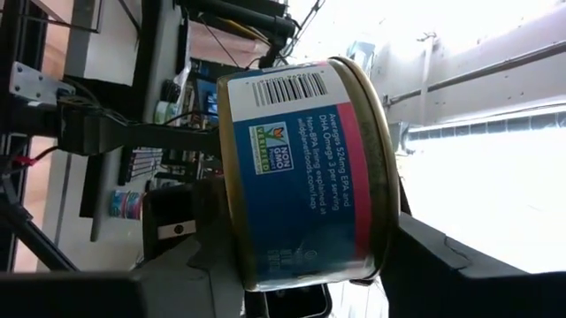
Operator: Which half, bottom or top, does the blue-and-red-labelled tin at (126, 201) occupy after the frame is given a three-quarter turn clockwise?
Robot: Bottom
Operator: If the camera were level and pointing due south, would the blue-and-red-labelled tin at (126, 201) be toward the east or west?
Robot: East
